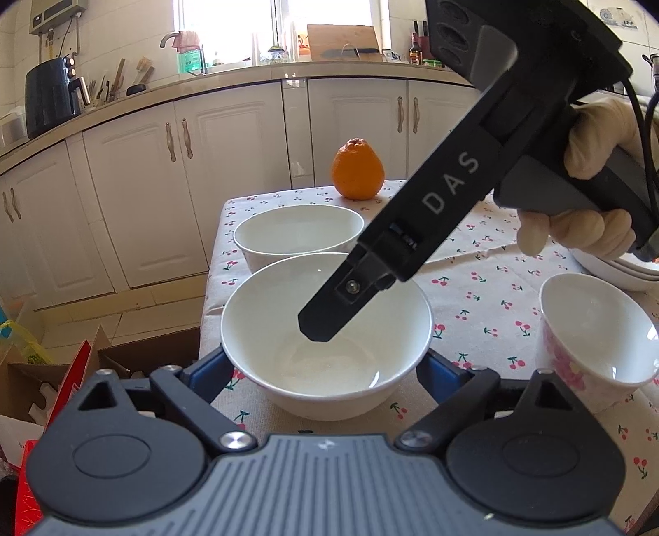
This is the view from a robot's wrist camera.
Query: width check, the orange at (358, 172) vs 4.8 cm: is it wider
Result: yes
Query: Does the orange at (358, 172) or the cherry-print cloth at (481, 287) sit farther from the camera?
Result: the orange
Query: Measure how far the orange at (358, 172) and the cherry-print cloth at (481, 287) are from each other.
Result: 25.5 cm
